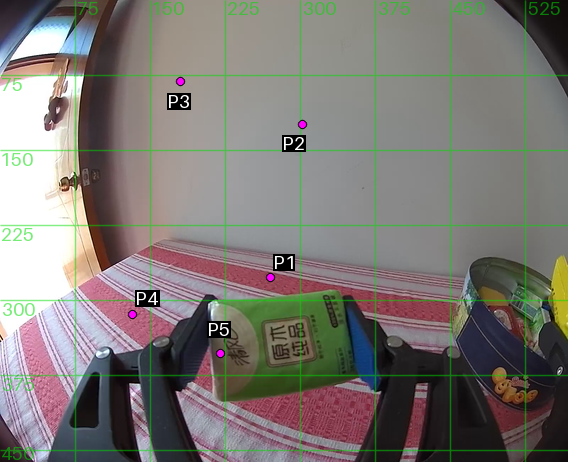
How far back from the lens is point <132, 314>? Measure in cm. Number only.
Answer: 24.6
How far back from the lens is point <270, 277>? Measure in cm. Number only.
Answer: 36.0
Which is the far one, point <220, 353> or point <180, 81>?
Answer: point <180, 81>
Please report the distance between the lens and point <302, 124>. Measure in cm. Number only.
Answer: 35.0
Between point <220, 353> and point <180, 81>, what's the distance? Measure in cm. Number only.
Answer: 57.6
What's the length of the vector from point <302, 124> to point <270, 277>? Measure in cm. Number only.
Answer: 27.5
